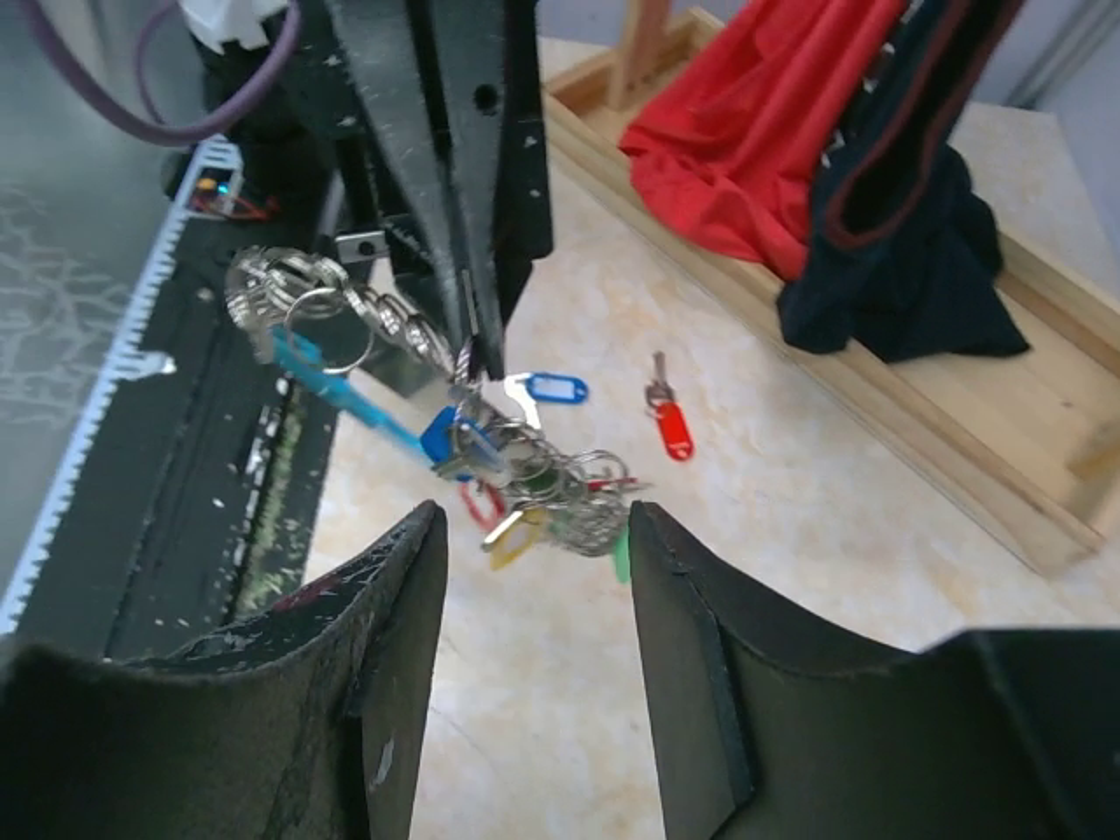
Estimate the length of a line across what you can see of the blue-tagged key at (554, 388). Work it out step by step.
Real size ≈ 4.7 cm
Endpoints: (525, 388), (587, 388)
Apparent size = 587 − 525 = 62 px
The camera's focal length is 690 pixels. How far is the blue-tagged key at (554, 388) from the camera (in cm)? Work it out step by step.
Depth = focal length × real size ÷ apparent size = 690 × 4.7 ÷ 62 = 52.3 cm
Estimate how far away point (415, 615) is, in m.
0.107
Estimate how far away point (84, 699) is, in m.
0.035
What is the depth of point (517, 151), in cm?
22.8
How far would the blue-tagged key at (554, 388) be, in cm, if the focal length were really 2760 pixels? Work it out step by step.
Depth = focal length × real size ÷ apparent size = 2760 × 4.7 ÷ 62 = 209.2 cm
